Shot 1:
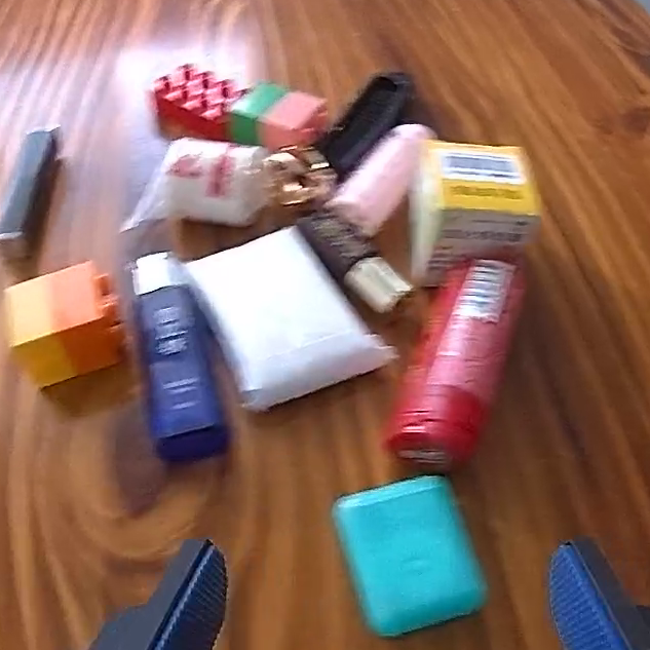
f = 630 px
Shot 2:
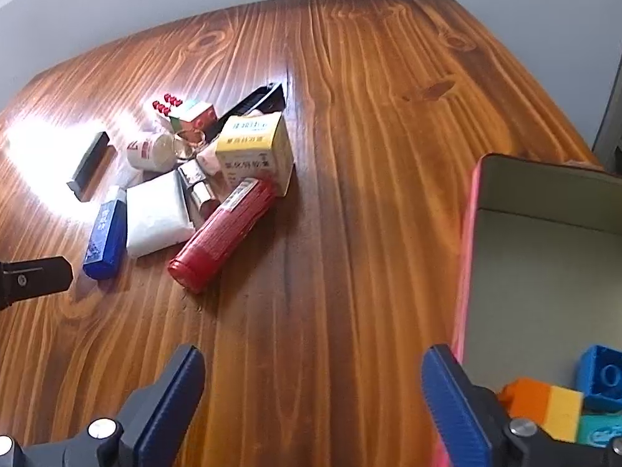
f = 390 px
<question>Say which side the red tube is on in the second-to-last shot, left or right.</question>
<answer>right</answer>
